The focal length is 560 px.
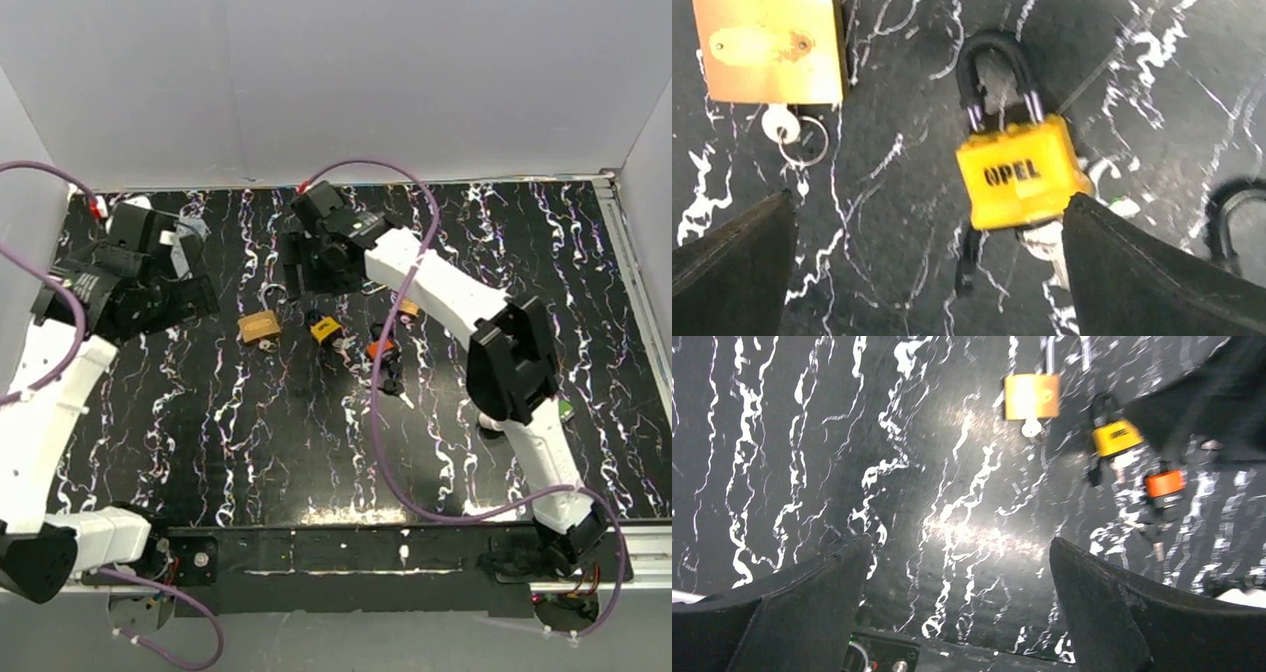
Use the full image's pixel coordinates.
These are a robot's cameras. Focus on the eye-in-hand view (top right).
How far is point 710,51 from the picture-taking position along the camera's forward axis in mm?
236

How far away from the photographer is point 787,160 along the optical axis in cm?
26.7

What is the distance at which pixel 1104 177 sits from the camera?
0.794 ft

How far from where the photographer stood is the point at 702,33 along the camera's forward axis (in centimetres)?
23.4

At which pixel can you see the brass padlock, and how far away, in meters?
[767, 43], 0.227 meters

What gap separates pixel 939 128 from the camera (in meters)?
0.246

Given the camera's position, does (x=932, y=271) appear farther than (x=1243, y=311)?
Yes

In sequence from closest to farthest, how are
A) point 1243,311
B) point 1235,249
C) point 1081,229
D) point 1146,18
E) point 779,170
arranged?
point 1243,311
point 1081,229
point 1146,18
point 1235,249
point 779,170

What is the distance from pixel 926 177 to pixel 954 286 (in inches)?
2.31

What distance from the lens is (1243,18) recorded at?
0.209 metres

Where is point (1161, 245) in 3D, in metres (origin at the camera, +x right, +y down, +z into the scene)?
(0.036, 0.014, 0.107)

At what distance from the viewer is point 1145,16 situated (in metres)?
0.214

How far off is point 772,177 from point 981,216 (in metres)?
0.113

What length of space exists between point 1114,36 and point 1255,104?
6.0 cm

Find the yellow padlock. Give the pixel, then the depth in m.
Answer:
[1021, 171], 0.218 m

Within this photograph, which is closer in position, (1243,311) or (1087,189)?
(1243,311)

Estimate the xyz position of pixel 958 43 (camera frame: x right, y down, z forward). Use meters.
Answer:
(-0.005, -0.053, 0.231)

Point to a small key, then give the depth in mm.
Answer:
(790, 129), 249 mm

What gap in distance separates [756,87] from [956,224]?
11.0cm

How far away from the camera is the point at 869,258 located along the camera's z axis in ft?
0.919
